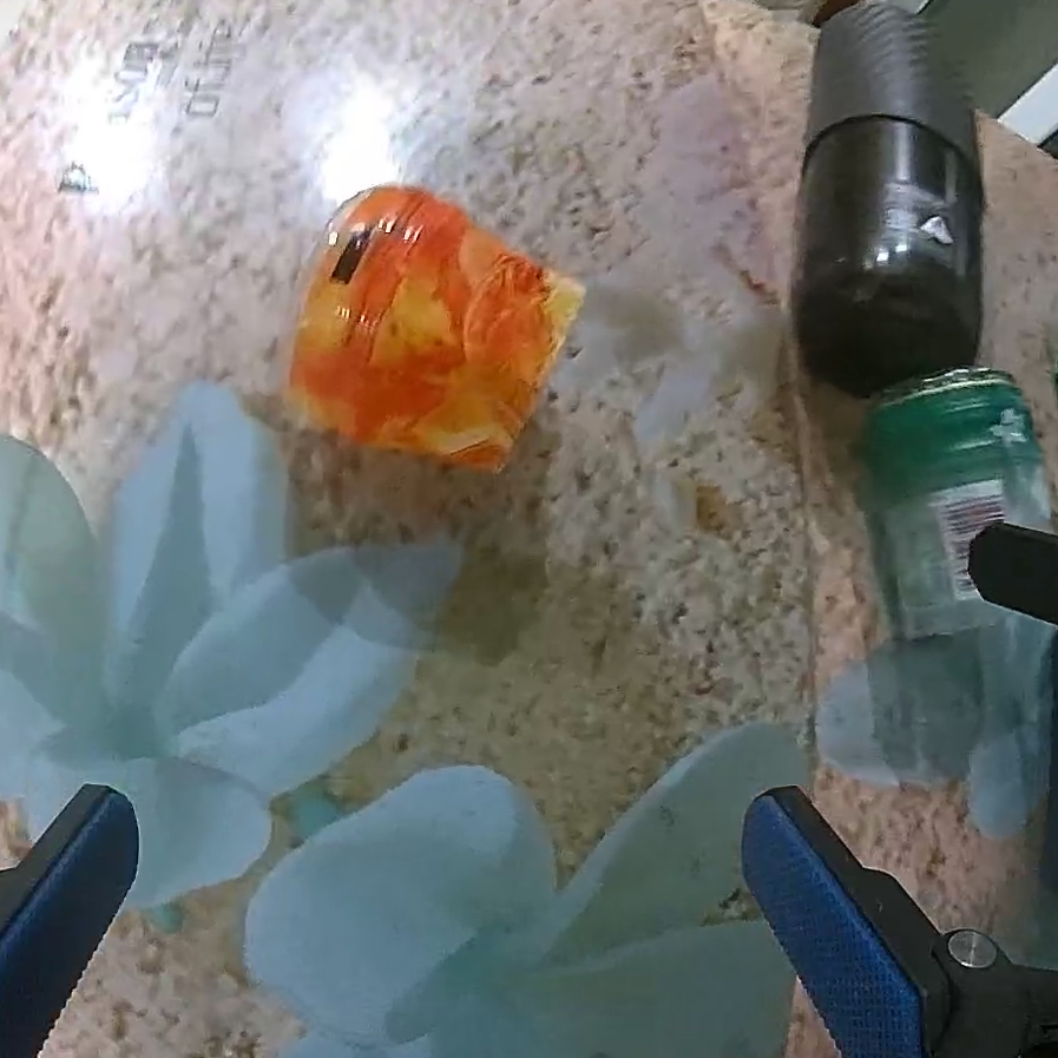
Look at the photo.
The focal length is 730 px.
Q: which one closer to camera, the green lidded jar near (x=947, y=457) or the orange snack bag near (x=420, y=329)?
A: orange snack bag
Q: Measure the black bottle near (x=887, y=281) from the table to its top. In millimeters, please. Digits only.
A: 74
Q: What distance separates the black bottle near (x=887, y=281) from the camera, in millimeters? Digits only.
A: 170
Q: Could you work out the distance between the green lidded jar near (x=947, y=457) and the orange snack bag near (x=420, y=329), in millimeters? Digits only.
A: 156
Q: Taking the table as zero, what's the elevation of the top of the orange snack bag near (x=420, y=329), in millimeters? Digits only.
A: 65
